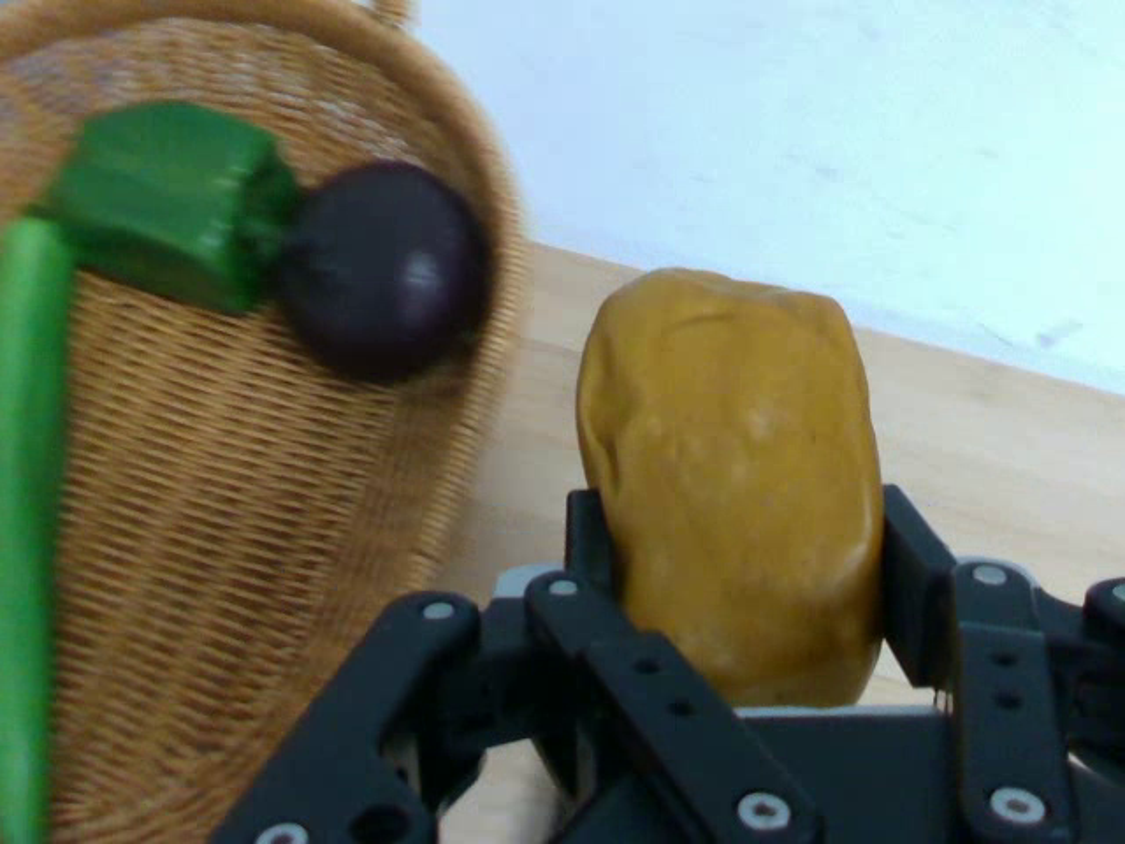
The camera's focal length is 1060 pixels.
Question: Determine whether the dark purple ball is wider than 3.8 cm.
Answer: yes

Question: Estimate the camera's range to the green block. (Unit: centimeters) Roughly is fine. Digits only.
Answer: 39

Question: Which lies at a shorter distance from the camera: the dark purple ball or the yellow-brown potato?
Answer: yellow-brown potato

